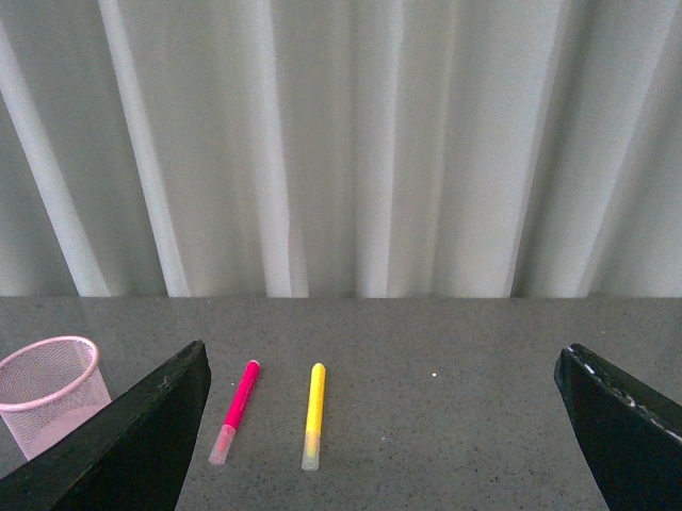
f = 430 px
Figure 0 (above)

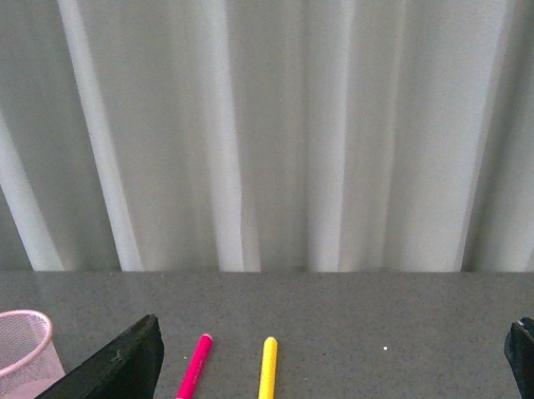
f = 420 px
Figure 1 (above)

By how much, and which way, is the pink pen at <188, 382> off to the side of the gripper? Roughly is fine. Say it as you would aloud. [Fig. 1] Left: one hundred twenty-one millimetres
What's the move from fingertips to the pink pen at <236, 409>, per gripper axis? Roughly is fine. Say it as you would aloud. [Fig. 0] Left: one hundred twenty millimetres / down: two hundred ninety-two millimetres / forward: two hundred thirty-four millimetres
